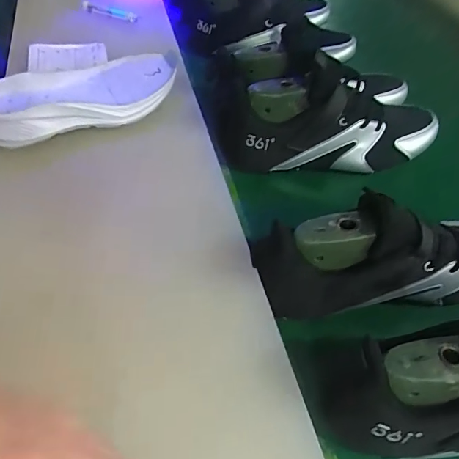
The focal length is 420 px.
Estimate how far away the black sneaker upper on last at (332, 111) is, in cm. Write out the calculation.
Opposite edges: (212, 117), (438, 119)
Actual span ≈ 27.5 cm
Apparent span = √((438 - 212)² + (119 - 117)²) = 226 px
Distance from the camera = focal length · actual span / apparent span = 420 · 27.5 / 226 = 51.1 cm
